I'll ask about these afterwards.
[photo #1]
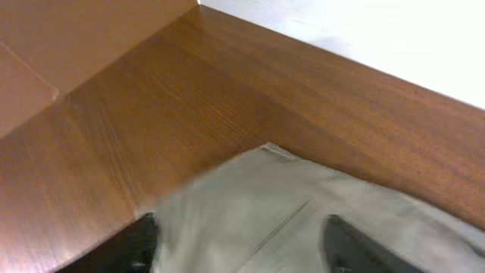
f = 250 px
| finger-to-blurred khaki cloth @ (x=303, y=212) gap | 229 millimeters |
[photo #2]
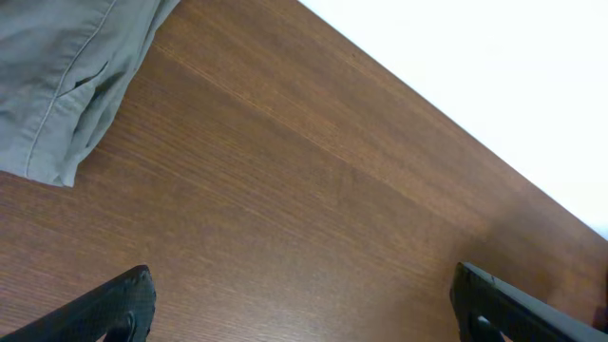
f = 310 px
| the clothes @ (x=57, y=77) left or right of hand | Left |
